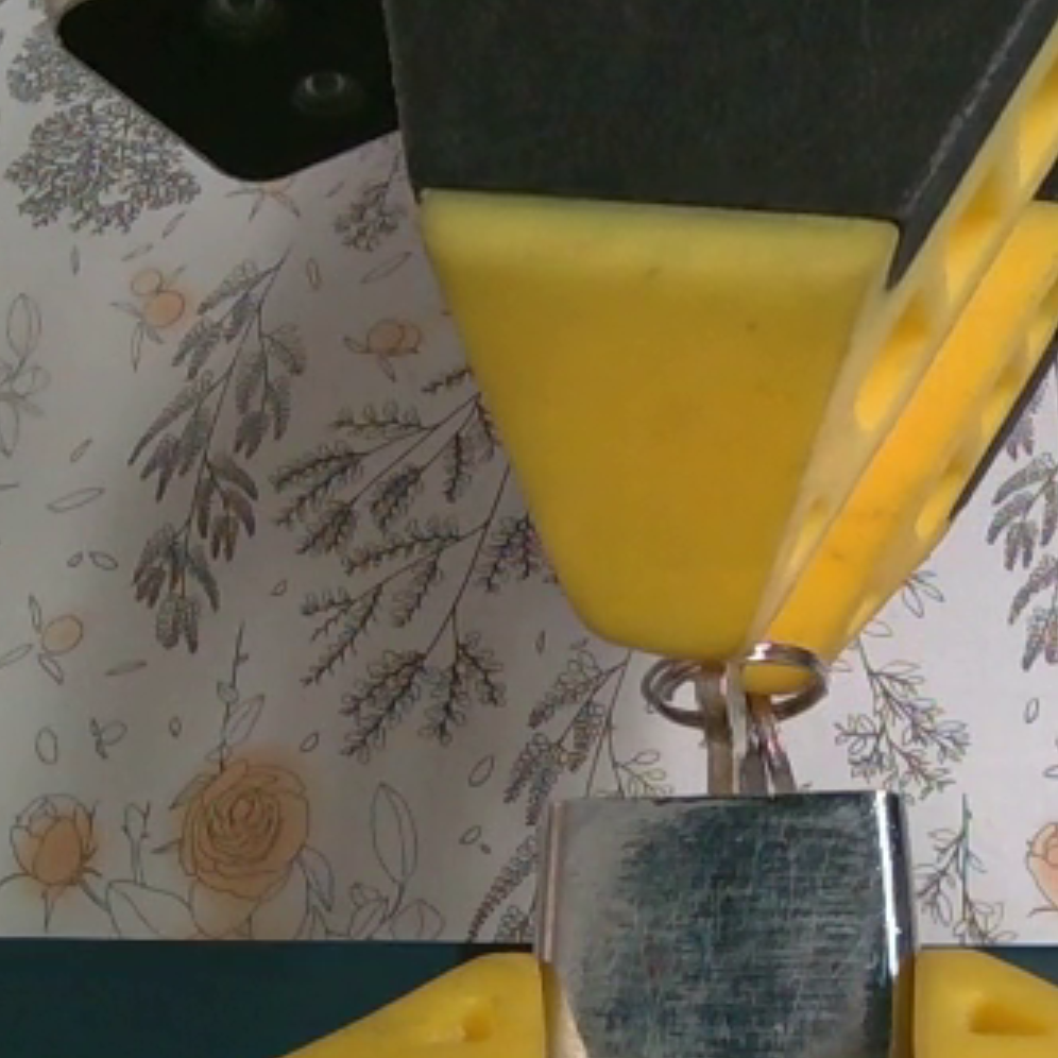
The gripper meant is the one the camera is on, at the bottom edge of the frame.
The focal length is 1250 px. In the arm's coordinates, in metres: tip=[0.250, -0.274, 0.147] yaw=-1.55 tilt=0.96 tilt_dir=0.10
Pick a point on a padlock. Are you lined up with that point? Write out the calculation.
Padlock: at (728, 954)
Where the gripper would land if lowered straight down: (729, 1026)
Gap right in the image ≈ 0.001 m
Gap up in the image ≈ 0.004 m
Image right, in the arm's axes = (cos(yaw), sin(yaw)) = (cos(-1.55), sin(-1.55)) = (0.021, -1.000)
Image up, in the arm's axes = (-sin(yaw), cos(yaw)) = (1.000, 0.021)
Move = gap right × image right + gap up × image up = 0.001 × (0.021, -1.000) + 0.004 × (1.000, 0.021) = (0.004, -0.001) m
Target = tip + move = (0.250, -0.274) + (0.004, -0.001) = (0.254, -0.275) m
Distance to move = √(0.004² + (-0.001)²) = 0.004 m
Lined up (within 0.02 m)? 0.004 < 0.02, so yes
